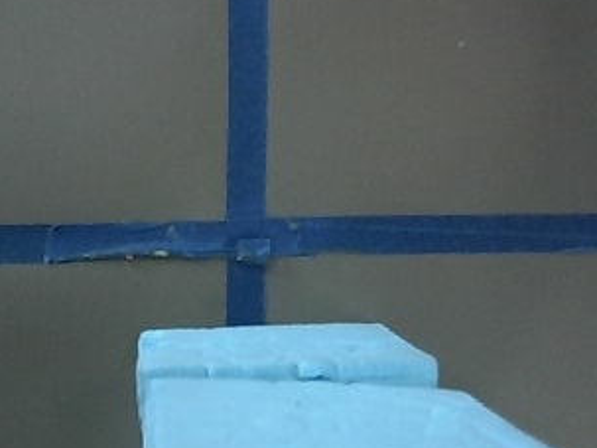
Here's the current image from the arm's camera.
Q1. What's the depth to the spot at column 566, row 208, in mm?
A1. 238 mm

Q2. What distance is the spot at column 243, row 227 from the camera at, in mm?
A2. 229 mm

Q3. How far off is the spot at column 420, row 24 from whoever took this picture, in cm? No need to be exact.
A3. 23 cm

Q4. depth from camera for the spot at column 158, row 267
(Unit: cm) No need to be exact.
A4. 23 cm

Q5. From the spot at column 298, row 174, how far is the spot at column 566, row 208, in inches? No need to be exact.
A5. 3 in

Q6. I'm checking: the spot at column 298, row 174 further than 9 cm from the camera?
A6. yes

